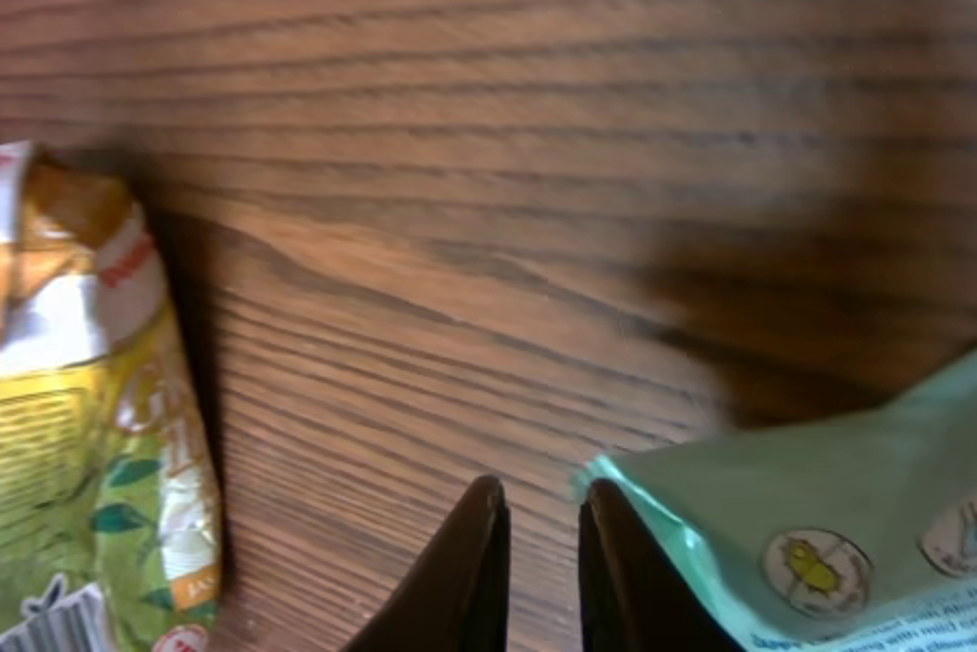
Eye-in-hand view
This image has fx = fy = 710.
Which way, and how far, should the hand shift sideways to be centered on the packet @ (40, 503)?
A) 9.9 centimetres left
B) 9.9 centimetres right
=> A
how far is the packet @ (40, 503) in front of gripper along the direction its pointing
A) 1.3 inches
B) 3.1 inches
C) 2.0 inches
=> A
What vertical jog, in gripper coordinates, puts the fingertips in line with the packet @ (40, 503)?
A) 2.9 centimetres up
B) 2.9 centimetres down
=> B
